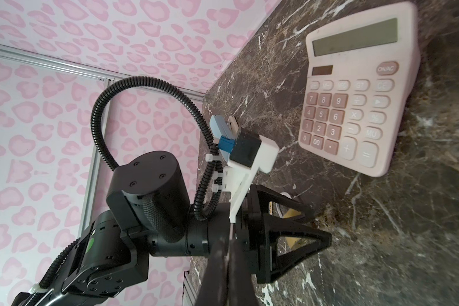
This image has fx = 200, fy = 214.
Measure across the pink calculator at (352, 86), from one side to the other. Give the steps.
Actual size ≈ 11.4 cm
Edges: (306, 83), (410, 90)
Size in pixels = sqrt((410 - 306)^2 + (90 - 83)^2) = 104 px
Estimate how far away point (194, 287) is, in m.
0.696
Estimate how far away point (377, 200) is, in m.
0.198
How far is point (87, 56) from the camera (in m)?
0.719
